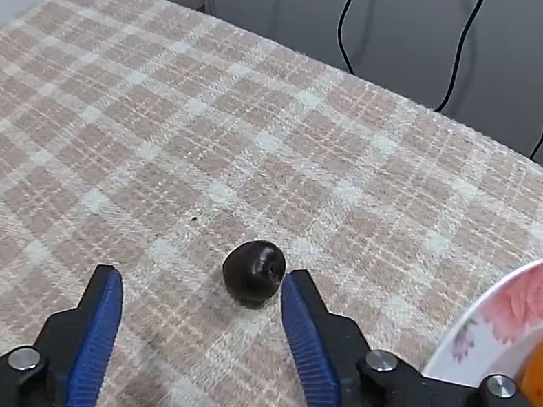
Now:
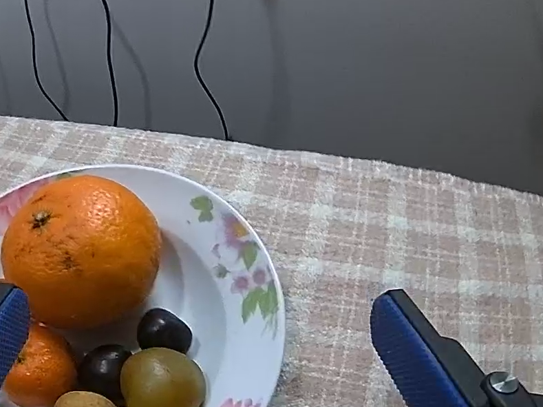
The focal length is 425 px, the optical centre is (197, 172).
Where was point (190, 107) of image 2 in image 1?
[508, 118]
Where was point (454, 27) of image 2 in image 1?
out of view
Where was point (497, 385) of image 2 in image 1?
on the gripper
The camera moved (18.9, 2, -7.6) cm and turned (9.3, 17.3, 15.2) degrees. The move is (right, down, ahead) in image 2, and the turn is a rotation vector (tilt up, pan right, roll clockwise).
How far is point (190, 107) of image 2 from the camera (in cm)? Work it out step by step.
Match in image 1: (508, 118)
Lens distortion: too large to triangulate
Depth ≈ 50.3 cm
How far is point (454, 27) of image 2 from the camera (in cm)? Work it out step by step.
Match in image 1: out of view, so can't triangulate
Depth ≈ 33.1 cm
